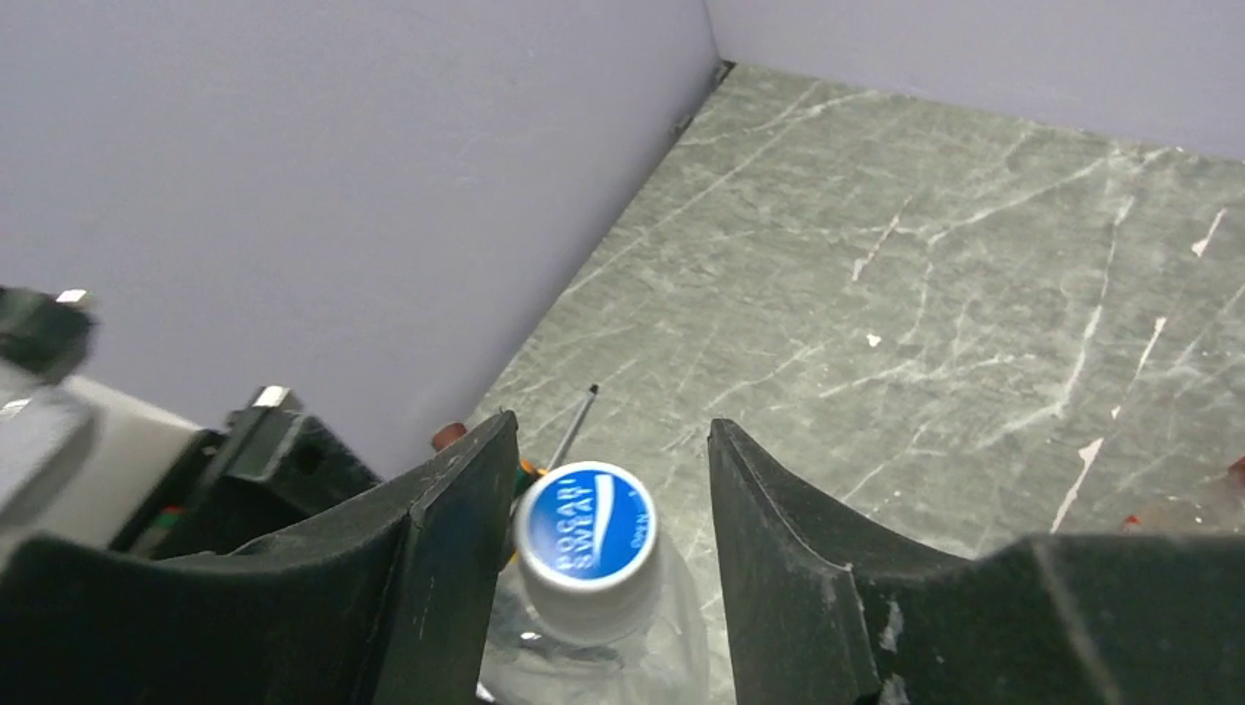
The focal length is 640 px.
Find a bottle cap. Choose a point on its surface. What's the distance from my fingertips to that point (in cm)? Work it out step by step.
Where the fingertips would meet: pixel (609, 429), depth: about 14.9 cm
Bottle cap: pixel (585, 517), depth: about 13.3 cm
Ahead = object depth - fingertip depth = 13.3 - 14.9 = -1.6 cm
Right of the fingertips: about -0.4 cm
Down from the fingertips: about 1.6 cm
Distance = sqrt(ahead^2 + right^2 + down^2) = sqrt((-1.6)^2 + (-0.4)^2 + 1.6^2) = 2.3 cm
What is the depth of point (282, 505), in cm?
15.5
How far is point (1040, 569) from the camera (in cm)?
3.2
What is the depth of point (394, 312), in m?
0.60
